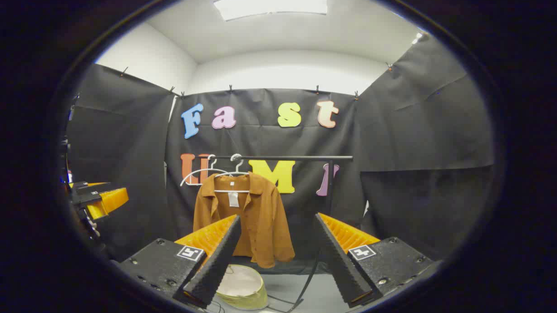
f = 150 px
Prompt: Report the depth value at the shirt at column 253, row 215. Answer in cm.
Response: Approximately 63.7 centimeters

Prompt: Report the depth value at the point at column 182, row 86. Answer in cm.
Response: Approximately 146.1 centimeters

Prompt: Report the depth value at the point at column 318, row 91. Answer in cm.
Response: Approximately 119.3 centimeters

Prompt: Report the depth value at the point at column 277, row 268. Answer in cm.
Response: Approximately 96.7 centimeters

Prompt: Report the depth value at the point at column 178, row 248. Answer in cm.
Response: Approximately 5.8 centimeters

